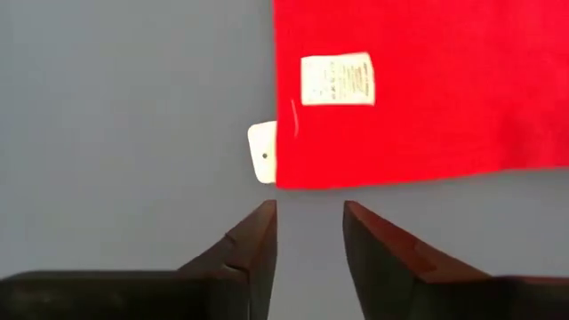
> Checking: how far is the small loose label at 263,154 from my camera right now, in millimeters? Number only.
171
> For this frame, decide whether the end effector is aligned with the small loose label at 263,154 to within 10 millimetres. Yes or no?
No.
